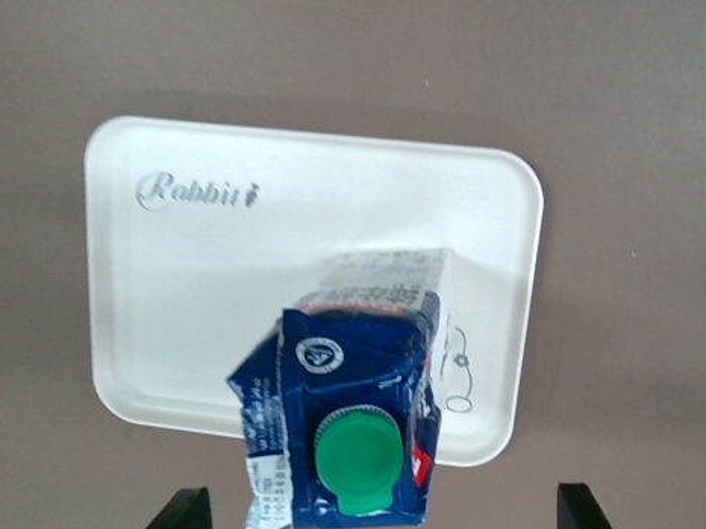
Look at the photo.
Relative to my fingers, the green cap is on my left.
